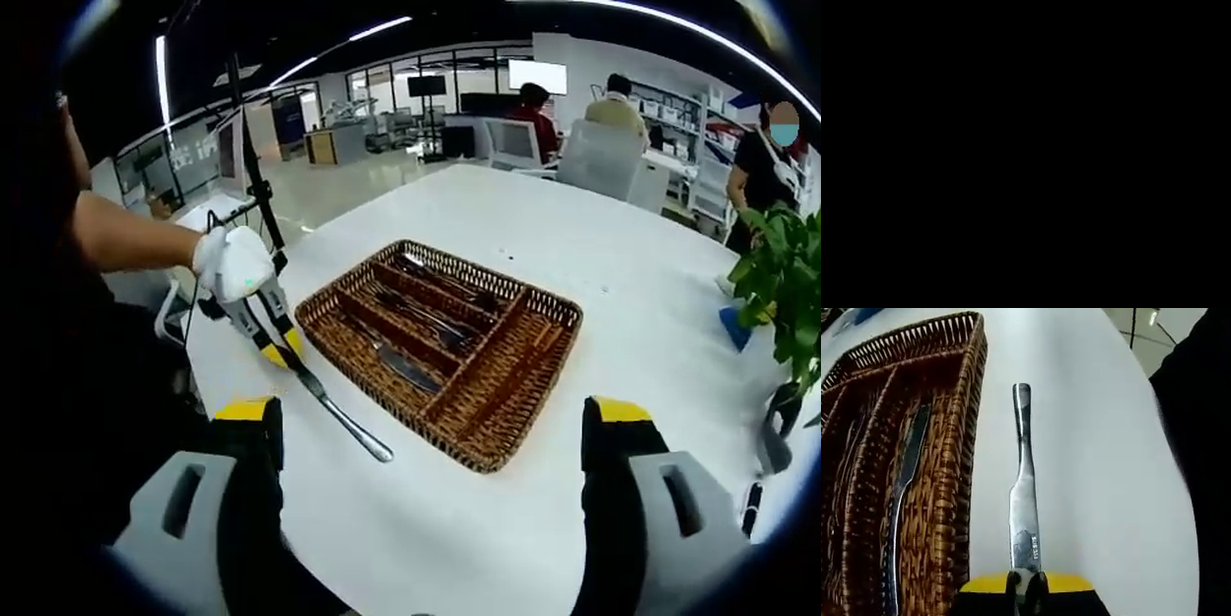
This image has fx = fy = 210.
(1) Does the spot at column 1069, row 427 fall at a range of less than 9 centimeters from the camera?
a) Yes
b) No
Solution: b) No
(2) How far back from the lens is the spot at column 911, row 368?
a) 12.7 centimeters
b) 18.0 centimeters
Solution: b) 18.0 centimeters
(3) Which of the spot at column 934, row 343 and the steel knife at column 1023, row 488 is the camera farther from?
a) the steel knife at column 1023, row 488
b) the spot at column 934, row 343
Solution: b) the spot at column 934, row 343
(4) In this picture, how far from the camera is the white table at column 1097, row 439?
a) 48.8 centimeters
b) 30.4 centimeters
c) 78.4 centimeters
d) 18.9 centimeters
Solution: d) 18.9 centimeters
(5) Tell me the distance from the viewpoint to the wicker cutlery tray at column 971, row 428.
a) 49.6 centimeters
b) 17.6 centimeters
c) 29.5 centimeters
d) 83.4 centimeters
Solution: b) 17.6 centimeters
(6) i need the depth for the spot at column 905, row 362
a) 33.3 centimeters
b) 64.2 centimeters
c) 17.3 centimeters
Solution: c) 17.3 centimeters
(7) Can you tell how much farther the camera is from the spot at column 992, row 384 than from the spot at column 885, row 482?
a) 10.5 centimeters
b) 5.7 centimeters
Solution: b) 5.7 centimeters
